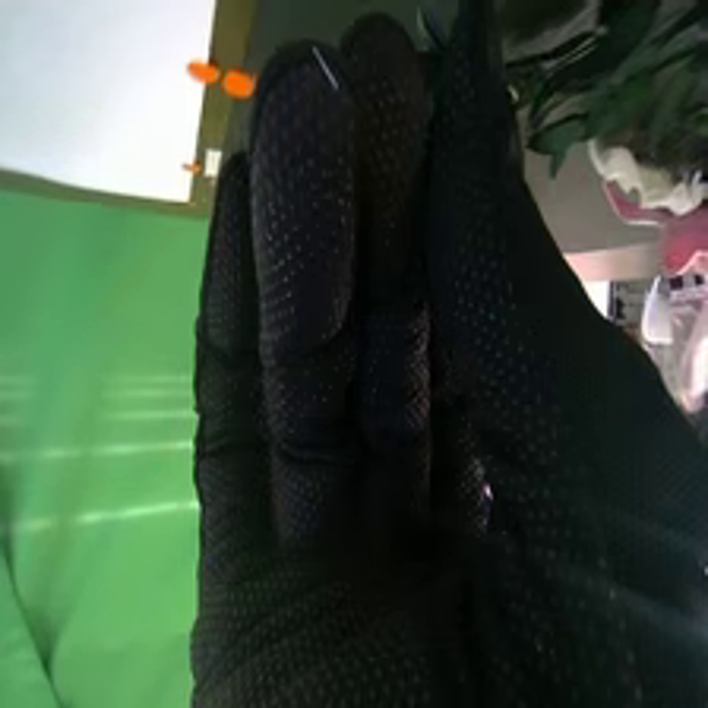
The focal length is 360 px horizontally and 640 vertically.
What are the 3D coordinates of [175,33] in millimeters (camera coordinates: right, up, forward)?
(-68, 67, 133)

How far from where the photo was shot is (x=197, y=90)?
0.165m

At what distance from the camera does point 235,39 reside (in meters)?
0.135

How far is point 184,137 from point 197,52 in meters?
0.076

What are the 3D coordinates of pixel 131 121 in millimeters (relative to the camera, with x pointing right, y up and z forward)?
(-123, 70, 193)

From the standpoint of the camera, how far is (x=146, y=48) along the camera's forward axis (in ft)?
0.464

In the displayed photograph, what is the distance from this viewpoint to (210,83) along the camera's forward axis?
0.160 metres

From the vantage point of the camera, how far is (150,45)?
140mm

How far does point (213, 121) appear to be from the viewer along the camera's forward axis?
0.626ft

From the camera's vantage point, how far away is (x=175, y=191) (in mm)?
297

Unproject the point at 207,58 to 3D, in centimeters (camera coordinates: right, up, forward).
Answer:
(-6.2, 6.8, 14.5)

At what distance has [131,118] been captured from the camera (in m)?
0.190

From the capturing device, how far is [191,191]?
0.969ft
